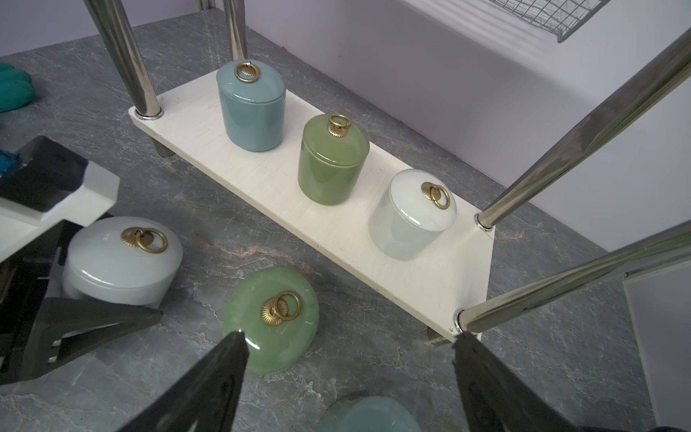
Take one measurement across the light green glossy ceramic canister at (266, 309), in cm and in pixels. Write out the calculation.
Physical span: about 7.8 cm
Edge pixels: (244, 279), (300, 356)
Span in the image = sqrt((300 - 244)^2 + (356 - 279)^2) = 95 px
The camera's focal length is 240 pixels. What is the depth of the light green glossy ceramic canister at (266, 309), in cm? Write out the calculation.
Distance = focal length * physical span / span in the image = 240 * 7.8 / 95 = 19.7 cm
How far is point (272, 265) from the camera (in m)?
0.320
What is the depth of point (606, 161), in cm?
44.6
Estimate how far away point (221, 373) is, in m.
0.079
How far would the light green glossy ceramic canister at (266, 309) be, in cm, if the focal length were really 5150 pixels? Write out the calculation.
Distance = focal length * physical span / span in the image = 5150 * 7.8 / 95 = 422.8 cm
